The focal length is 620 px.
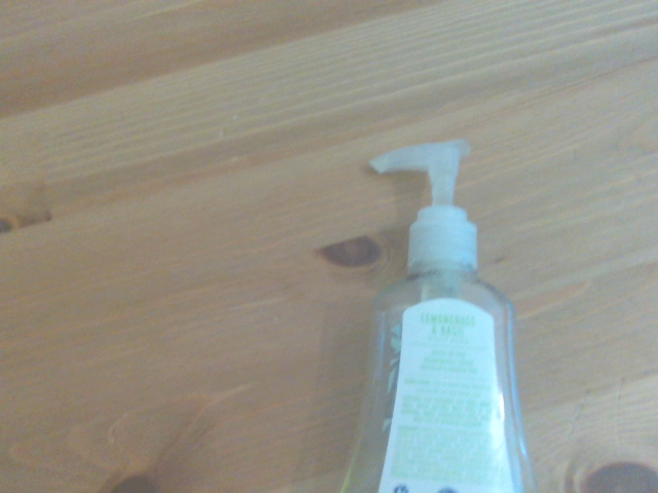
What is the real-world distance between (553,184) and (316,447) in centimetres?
15.4

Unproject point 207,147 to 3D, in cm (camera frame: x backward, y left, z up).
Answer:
(-28.6, 5.5, 4.9)

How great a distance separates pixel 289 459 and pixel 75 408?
0.294 feet

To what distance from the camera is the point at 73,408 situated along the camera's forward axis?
0.255 m

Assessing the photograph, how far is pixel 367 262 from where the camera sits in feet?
0.887

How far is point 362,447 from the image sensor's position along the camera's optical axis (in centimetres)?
24.2

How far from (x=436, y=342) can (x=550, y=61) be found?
0.155 metres

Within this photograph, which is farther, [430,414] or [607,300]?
[607,300]

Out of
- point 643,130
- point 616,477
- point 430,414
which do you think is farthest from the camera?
point 643,130

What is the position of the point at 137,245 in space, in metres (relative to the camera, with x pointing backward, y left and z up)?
(-0.274, 0.083, 0.003)

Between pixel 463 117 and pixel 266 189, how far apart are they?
0.097m

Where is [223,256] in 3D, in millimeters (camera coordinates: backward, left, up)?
(-272, 45, -1)

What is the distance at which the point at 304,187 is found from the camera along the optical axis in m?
0.280

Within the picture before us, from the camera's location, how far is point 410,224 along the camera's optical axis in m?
0.275

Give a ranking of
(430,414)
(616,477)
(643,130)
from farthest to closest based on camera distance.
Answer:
1. (643,130)
2. (616,477)
3. (430,414)

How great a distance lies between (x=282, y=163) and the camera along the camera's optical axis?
11.16 inches

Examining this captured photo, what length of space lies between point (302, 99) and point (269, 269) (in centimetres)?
8.4

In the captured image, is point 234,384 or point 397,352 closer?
point 397,352

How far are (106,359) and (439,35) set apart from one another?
0.697ft

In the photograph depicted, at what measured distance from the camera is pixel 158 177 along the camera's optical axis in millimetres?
283

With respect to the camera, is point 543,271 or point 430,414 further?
point 543,271

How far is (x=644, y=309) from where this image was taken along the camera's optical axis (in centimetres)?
26.3

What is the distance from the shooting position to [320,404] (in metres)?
0.254
